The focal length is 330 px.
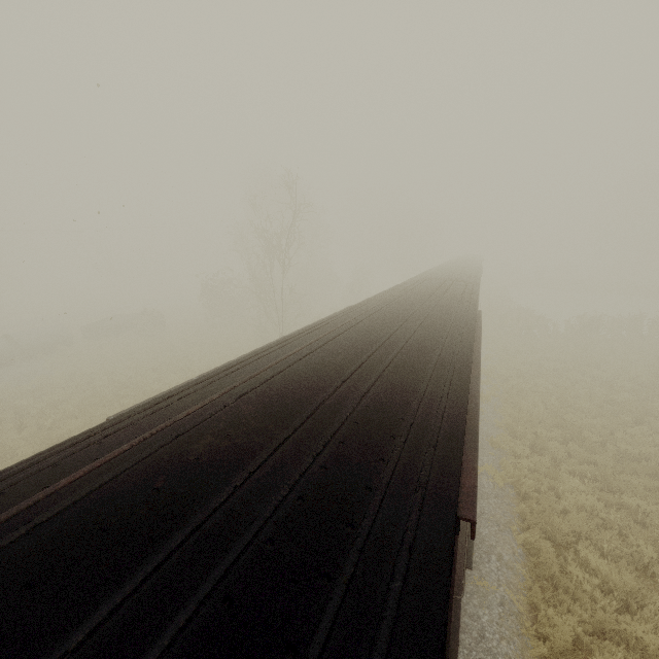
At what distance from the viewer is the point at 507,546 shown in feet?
24.7

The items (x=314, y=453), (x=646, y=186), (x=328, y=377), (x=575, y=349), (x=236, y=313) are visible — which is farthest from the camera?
(x=646, y=186)

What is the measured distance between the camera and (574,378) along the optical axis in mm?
16609

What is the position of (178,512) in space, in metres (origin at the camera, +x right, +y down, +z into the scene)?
(-0.87, 1.06, 1.91)

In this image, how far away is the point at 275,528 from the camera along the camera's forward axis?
1.85 metres

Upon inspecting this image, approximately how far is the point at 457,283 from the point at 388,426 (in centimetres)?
1169

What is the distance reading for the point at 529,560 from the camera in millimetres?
7516

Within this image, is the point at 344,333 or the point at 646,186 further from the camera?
the point at 646,186

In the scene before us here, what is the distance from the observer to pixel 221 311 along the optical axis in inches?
1214

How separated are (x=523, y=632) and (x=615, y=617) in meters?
1.90

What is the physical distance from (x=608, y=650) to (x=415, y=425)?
6.77m

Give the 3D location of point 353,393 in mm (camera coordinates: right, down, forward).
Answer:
(255, 678, 3473)

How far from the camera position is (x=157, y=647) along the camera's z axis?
4.18 feet

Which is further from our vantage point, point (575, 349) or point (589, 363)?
point (575, 349)

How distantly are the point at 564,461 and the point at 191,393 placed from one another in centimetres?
1217

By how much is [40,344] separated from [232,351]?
1481 cm

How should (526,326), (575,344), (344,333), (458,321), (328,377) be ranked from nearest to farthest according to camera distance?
(328,377) → (344,333) → (458,321) → (575,344) → (526,326)

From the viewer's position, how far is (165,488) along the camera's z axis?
2.09 meters

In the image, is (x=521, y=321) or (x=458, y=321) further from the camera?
(x=521, y=321)

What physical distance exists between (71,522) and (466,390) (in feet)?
12.1

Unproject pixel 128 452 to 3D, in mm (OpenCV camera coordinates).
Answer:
(-1577, 964, 2582)
